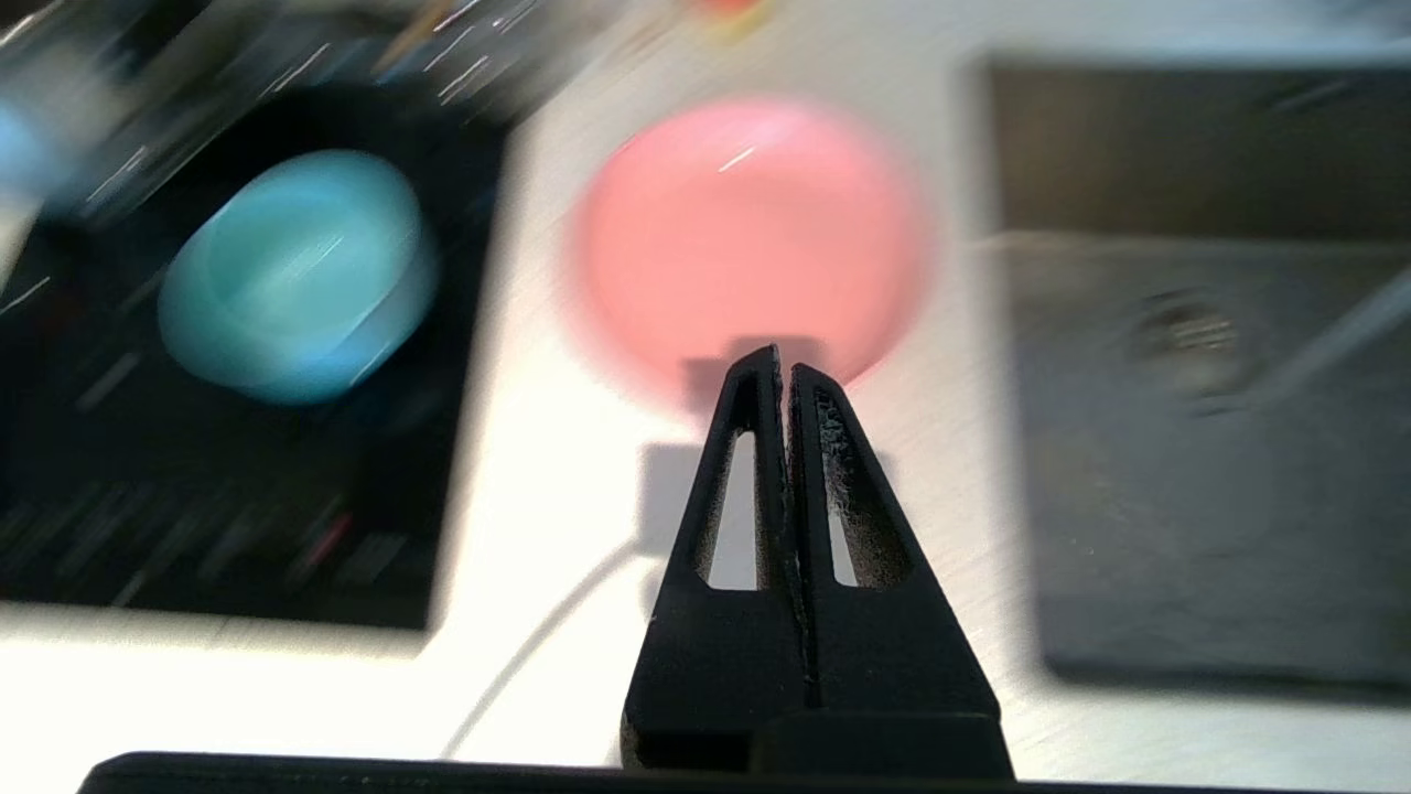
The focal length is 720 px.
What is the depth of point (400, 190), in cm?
45.1
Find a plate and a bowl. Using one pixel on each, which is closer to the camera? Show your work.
Plate: pixel (750, 233), depth ≈ 43.0 cm
Bowl: pixel (292, 277), depth ≈ 38.0 cm
Comparison: 38.0 < 43.0
Answer: bowl
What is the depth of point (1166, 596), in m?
0.354
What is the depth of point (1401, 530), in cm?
36.1
